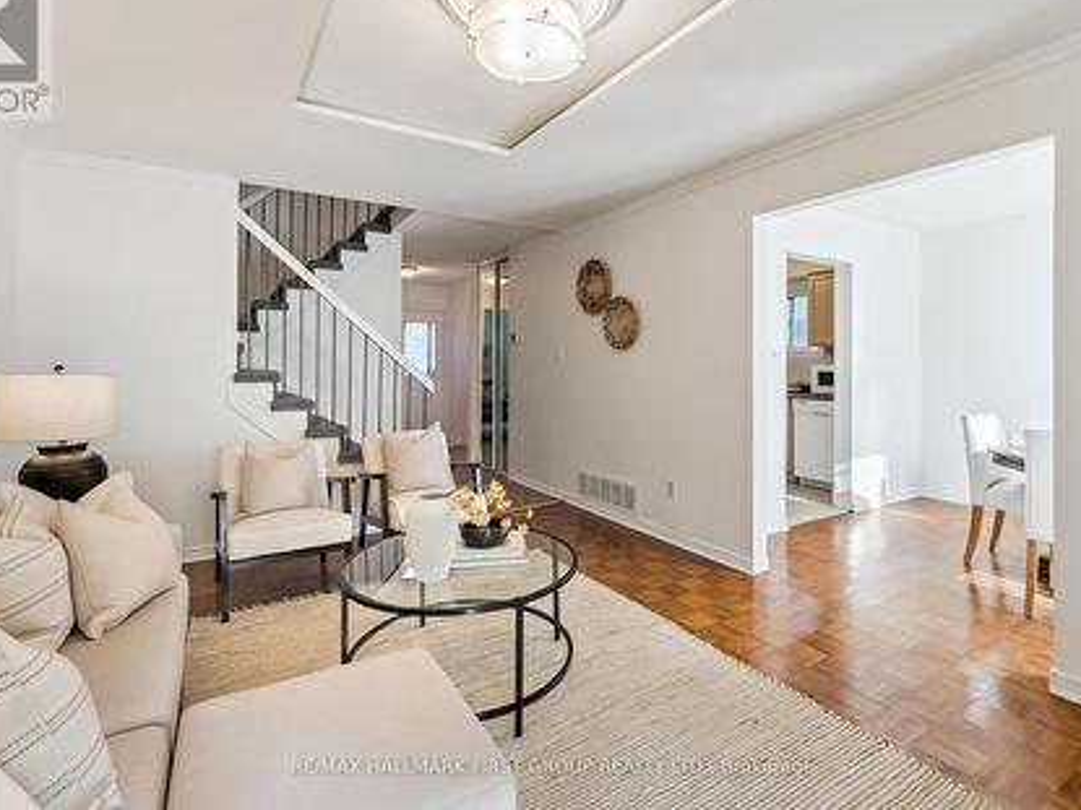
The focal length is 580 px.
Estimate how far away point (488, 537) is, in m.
2.319
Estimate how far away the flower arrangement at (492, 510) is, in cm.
234.1
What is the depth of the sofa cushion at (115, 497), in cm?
206.2
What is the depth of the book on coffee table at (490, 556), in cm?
226.6
